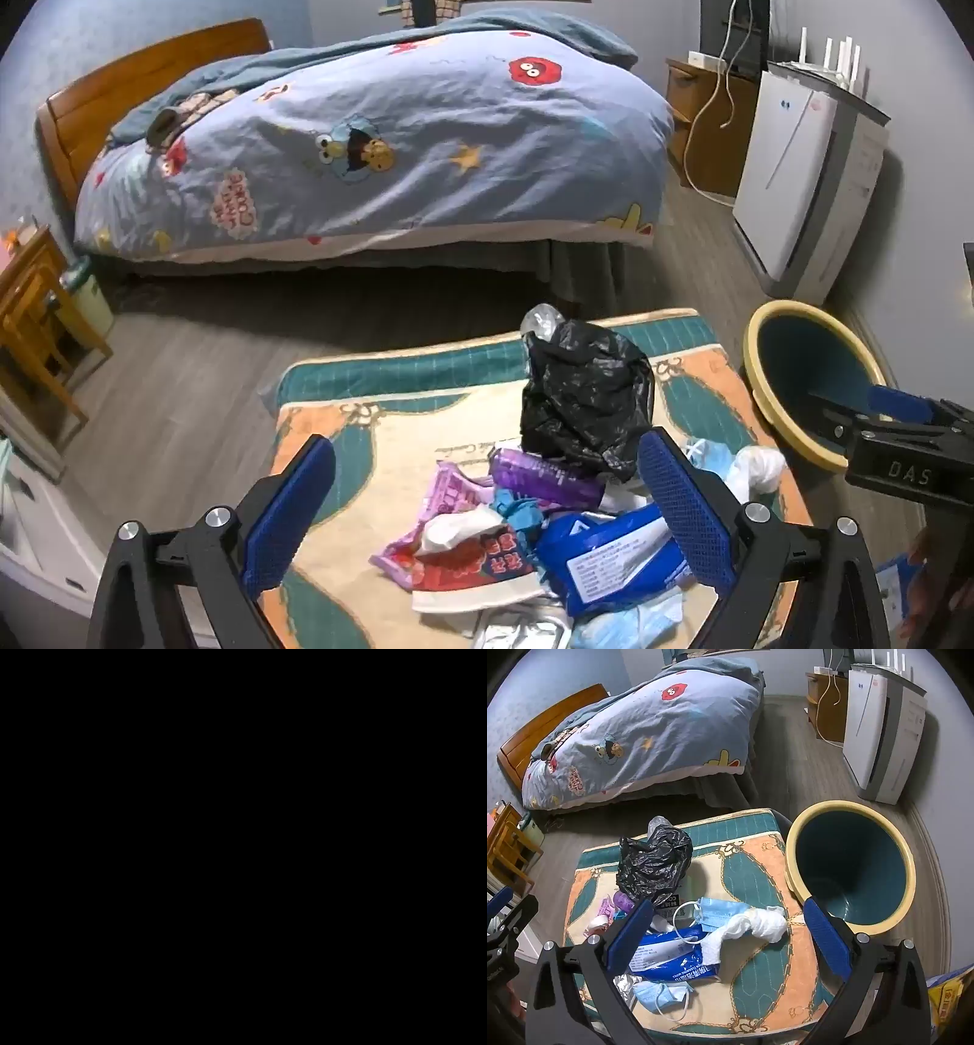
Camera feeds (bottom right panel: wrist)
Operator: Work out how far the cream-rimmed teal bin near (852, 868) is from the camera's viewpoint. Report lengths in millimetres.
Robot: approx. 408 millimetres
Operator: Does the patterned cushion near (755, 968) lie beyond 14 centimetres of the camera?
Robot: yes
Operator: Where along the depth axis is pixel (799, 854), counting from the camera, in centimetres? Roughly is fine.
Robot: approx. 34 centimetres
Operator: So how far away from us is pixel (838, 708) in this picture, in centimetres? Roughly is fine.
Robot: approx. 79 centimetres
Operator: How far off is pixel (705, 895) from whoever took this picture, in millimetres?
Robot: approx. 298 millimetres
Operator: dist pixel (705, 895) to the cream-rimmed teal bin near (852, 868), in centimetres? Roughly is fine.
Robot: approx. 38 centimetres
